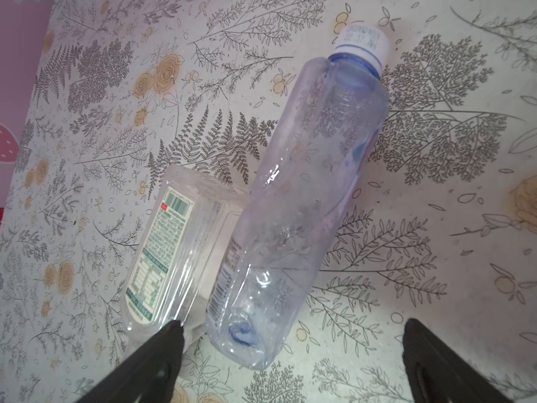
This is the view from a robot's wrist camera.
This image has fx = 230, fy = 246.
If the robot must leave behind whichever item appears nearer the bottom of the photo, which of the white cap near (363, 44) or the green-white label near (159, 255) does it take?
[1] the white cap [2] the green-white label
1
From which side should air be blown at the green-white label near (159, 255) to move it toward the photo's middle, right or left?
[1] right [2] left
2
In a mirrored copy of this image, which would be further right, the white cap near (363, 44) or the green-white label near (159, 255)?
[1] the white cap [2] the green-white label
2
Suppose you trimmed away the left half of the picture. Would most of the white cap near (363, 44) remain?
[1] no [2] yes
2
